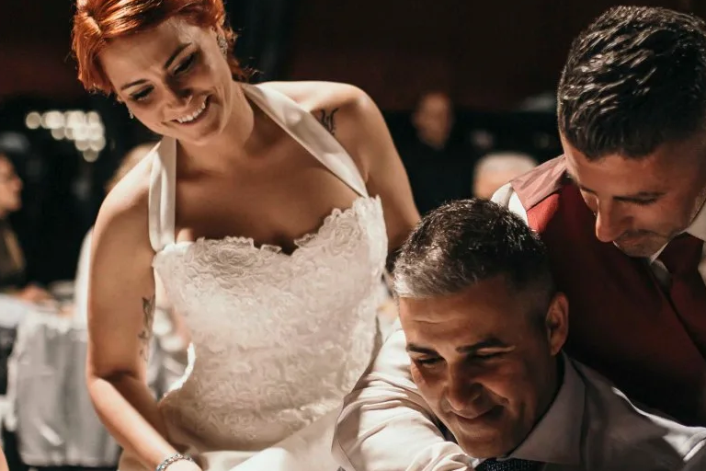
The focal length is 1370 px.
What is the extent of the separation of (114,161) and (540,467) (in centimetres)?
678

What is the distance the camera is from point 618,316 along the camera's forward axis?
6.66 ft

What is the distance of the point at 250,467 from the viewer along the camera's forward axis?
2.68 m

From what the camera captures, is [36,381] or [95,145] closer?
[36,381]

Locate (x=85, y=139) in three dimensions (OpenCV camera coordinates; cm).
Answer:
(-166, -59, 863)

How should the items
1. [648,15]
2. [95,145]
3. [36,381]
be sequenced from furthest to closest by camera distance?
[95,145], [36,381], [648,15]

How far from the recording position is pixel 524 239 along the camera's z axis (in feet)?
6.32

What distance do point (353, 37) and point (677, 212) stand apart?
7243 millimetres

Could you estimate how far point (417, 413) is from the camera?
198cm

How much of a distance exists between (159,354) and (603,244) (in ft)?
10.4

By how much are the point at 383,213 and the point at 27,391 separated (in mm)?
2293

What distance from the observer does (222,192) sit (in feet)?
9.43

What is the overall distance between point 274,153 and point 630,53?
1.15 metres

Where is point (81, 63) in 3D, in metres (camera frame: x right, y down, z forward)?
(-0.51, -0.32, 2.64)

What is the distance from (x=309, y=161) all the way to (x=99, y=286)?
1.67 ft

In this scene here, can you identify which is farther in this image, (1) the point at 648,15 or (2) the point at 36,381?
(2) the point at 36,381

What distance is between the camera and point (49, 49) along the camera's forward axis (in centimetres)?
875

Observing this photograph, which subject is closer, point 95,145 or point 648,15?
point 648,15

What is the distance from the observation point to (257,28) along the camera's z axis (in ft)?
28.3

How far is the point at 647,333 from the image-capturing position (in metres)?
2.03

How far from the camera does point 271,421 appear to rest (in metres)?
2.88

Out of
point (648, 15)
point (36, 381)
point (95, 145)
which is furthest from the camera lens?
point (95, 145)

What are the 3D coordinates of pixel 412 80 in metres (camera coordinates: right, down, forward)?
(0.40, -1.02, 9.13)
